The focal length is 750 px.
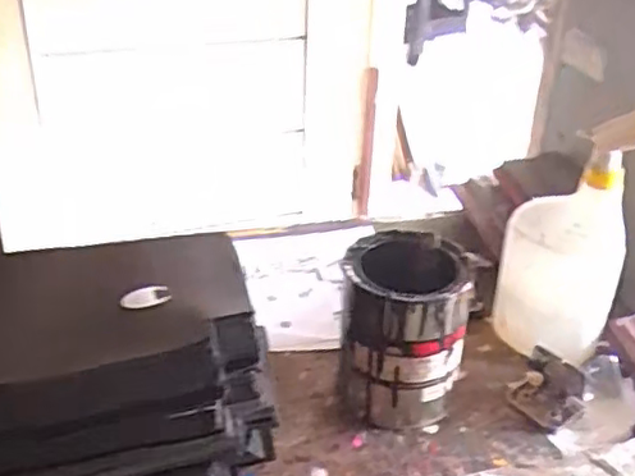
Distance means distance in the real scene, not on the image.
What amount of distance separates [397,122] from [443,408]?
4.495 feet

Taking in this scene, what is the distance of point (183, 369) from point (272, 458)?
13.6 centimetres

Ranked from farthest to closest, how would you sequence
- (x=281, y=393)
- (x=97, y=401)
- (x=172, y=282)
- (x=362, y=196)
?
(x=362, y=196) → (x=281, y=393) → (x=172, y=282) → (x=97, y=401)

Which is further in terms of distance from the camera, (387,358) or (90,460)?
(387,358)

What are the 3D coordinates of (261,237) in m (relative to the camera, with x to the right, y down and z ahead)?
(-0.069, -0.001, 0.935)

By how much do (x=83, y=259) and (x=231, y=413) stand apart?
19.3cm

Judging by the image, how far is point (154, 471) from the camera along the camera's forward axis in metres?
0.55

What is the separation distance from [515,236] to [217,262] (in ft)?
0.94

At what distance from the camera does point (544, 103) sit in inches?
37.43

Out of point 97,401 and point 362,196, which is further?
point 362,196

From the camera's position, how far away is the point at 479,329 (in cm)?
77.9

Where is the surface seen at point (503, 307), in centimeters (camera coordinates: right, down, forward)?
(18.9, 7.1, 75.5)

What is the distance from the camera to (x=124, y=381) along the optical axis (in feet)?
1.73

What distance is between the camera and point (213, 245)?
2.118 feet

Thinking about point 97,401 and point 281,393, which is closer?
point 97,401

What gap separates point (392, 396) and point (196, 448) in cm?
18.7

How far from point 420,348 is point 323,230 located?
35.4 centimetres

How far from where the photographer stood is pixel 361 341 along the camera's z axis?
0.62 m

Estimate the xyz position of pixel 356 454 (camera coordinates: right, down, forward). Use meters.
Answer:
(0.033, 0.184, 0.636)

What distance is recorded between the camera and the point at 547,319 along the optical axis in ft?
2.30

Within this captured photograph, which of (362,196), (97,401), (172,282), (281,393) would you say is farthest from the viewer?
(362,196)

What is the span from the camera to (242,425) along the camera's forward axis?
571 millimetres

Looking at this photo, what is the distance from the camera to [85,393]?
52.2 cm
